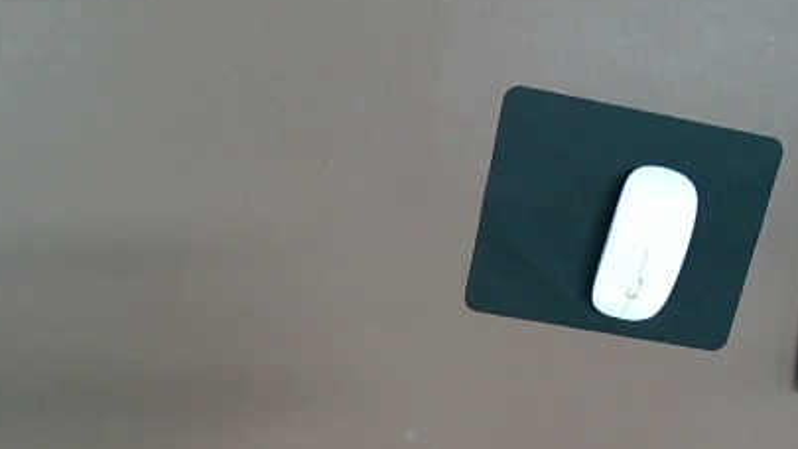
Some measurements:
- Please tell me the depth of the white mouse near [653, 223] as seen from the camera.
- around 539 millimeters
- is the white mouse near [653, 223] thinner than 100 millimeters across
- yes
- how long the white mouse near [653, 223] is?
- around 111 millimeters
